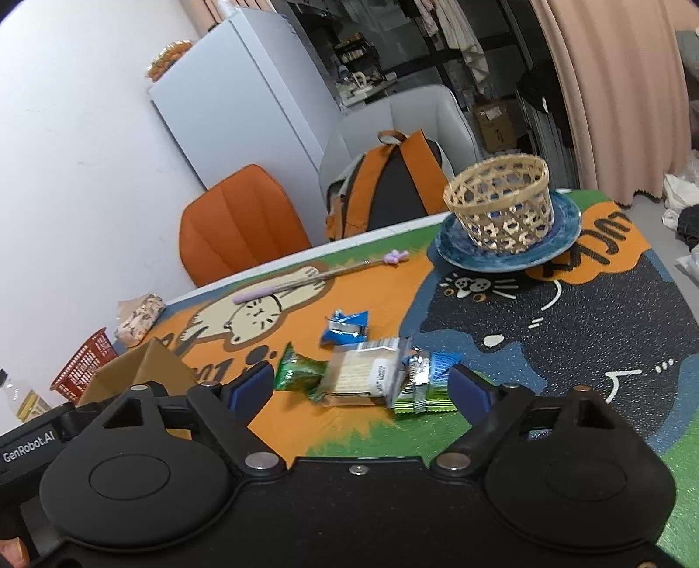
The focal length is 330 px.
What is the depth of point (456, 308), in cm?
30.3
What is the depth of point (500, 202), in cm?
25.2
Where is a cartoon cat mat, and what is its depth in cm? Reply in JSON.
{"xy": [568, 315], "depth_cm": 23.2}
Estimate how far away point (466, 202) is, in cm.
34.3
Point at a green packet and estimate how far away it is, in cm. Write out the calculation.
Pixel: (297, 372)
Opposite edges: (278, 364), (320, 380)
Size in pixels = sqrt((320 - 278)**2 + (380 - 364)**2) = 45 px
True size ~ 4.0 cm
Distance = focal length * true size / size in pixels = 330 * 4.0 / 45 = 29.3 cm
